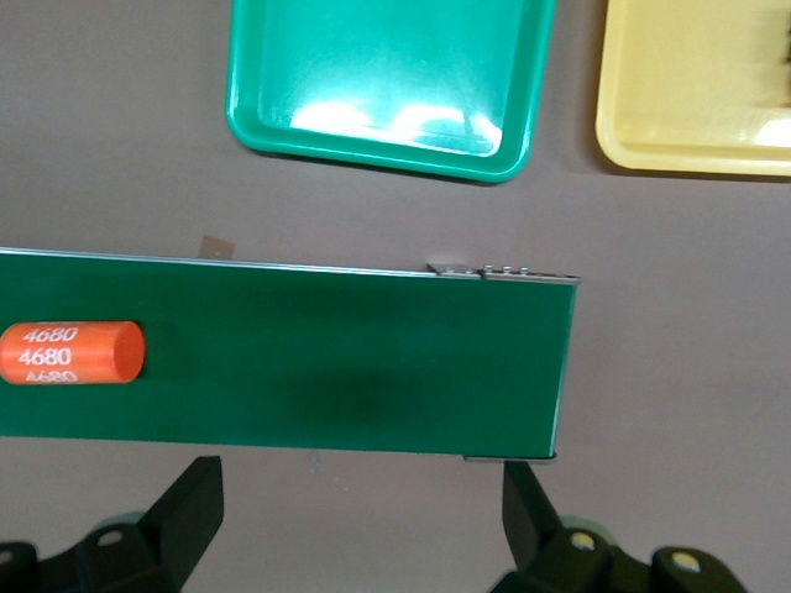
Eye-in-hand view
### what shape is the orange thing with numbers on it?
a cylinder lying on its side

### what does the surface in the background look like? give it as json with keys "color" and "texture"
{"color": "grayish beige", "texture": "smooth and plain"}

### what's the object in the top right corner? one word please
tray

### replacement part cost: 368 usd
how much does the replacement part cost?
368 usd

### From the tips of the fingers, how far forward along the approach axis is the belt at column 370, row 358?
216 millimeters.

